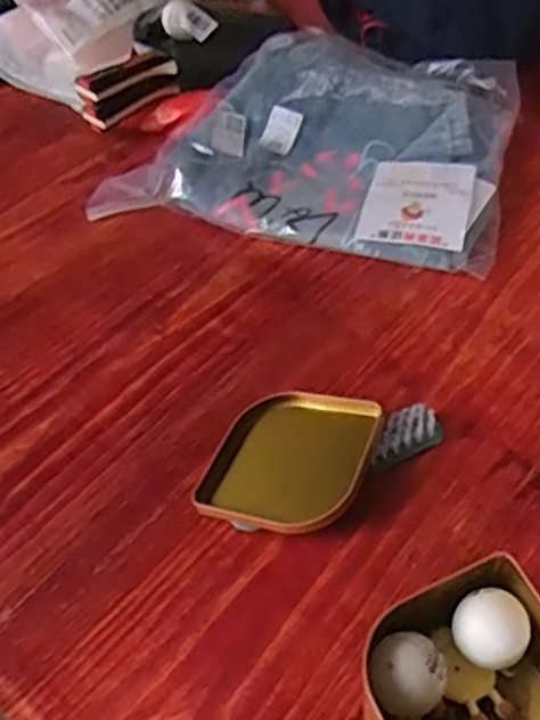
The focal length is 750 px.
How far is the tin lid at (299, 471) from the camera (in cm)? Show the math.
Opposite edges: (195, 506), (380, 406)
True size ≈ 13.6 cm
Size in the image = sqrt((380 - 195)^2 + (506 - 406)^2) = 210 px
Depth = focal length * true size / size in the image = 750 * 13.6 / 210 = 48.6 cm
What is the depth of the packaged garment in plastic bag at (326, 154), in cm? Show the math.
Opposite edges: (88, 198), (494, 260)
True size ≈ 38.7 cm
Size in the image = sqrt((494 - 88)^2 + (260 - 198)^2) = 411 px
Depth = focal length * true size / size in the image = 750 * 38.7 / 411 = 70.6 cm
